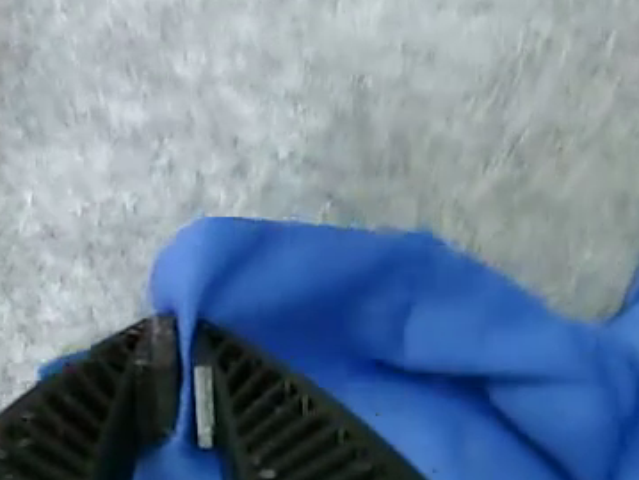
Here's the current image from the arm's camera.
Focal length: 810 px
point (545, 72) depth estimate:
201 millimeters
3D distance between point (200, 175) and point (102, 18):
44 millimeters
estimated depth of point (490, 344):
169 millimeters
